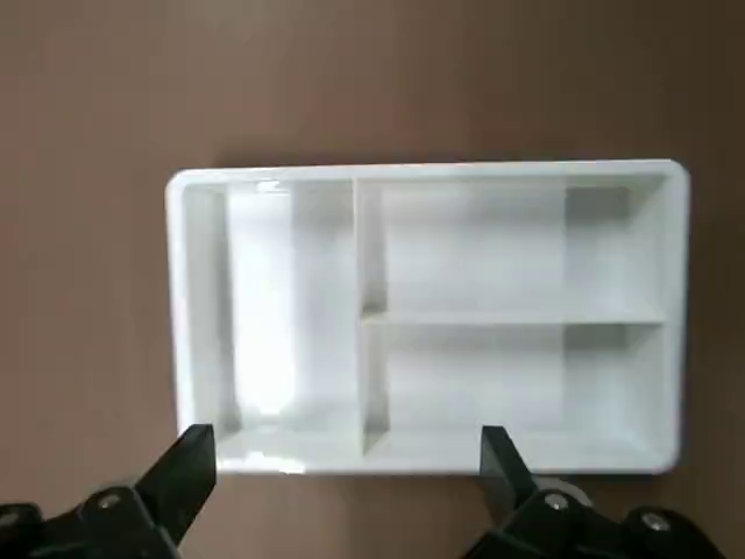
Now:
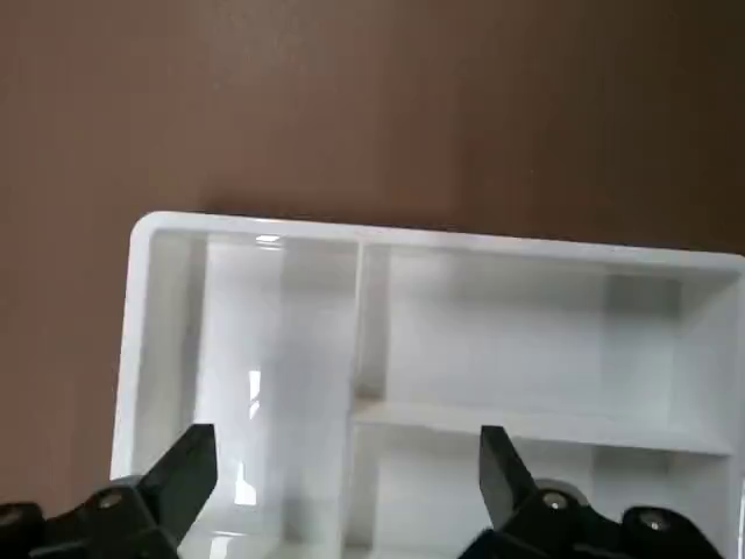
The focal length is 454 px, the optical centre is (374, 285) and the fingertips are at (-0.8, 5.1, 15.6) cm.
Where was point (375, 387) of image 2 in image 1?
[378, 300]
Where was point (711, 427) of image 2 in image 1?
[653, 301]
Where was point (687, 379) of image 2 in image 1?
[634, 266]
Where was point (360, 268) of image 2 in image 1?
[355, 202]
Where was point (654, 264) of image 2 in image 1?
[601, 174]
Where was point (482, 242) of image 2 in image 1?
[456, 169]
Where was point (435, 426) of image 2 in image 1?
[433, 326]
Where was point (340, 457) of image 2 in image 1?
[355, 363]
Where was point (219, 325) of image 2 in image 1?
[245, 264]
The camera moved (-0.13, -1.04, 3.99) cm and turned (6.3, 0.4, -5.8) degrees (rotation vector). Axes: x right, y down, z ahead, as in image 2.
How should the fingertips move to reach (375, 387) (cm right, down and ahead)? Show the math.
Match in image 1: (378, 300)
Lens distortion: small
Without the rotation = (378, 300) rotated by (-6.3, -0.4, 5.8) degrees = (371, 350)
Shift in y = 350 - 387 = -37 px
Pixels from centre = 350 - 285 = 65 px
Depth = (focal length · move down - pixels from centre · move ahead) / shift = (454 · (-1.04) - 65 · 3.99) / (-37) = (-472.16 - 259.35) / (-37) = -731.51 / (-37) = 19.8 cm
Right of the camera = (x - centre x) · depth / focal length = (375 - 374) · 19.8 / 454 = 0.0 cm
Down from the camera = (y - centre y) · depth / focal length = (387 - 285) · 19.8 / 454 = 4.4 cm
Offset = (right, down, depth) - fingertips = (0.0, 4.4, 19.8) - (-0.8, 5.1, 15.6) = (0.8, -0.7, 4.2) cm
Between the fingers? no
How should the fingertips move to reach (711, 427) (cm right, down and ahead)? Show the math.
Match in image 1: (653, 301)
Lens distortion: small
Without the rotation = (653, 301) rotated by (-6.3, -0.4, 5.8) degrees = (647, 379)
Shift in x = 647 - 711 = -64 px
Pixels from centre = 647 - 374 = 273 px
Depth = (focal length · move right - pixels from centre · move ahead) / shift = (454 · (-0.13) - 273 · 3.99) / (-64) = (-59.02 - 1089.27) / (-64) = -1148.29 / (-64) = 17.9 cm
Right of the camera ≈ 13.5 cm
Down from the camera ≈ 5.7 cm
Offset = (right, down, depth) - fingertips = (13.5, 5.7, 17.9) - (-0.8, 5.1, 15.6) = (14.3, 0.6, 2.3) cm
Between the fingers? no
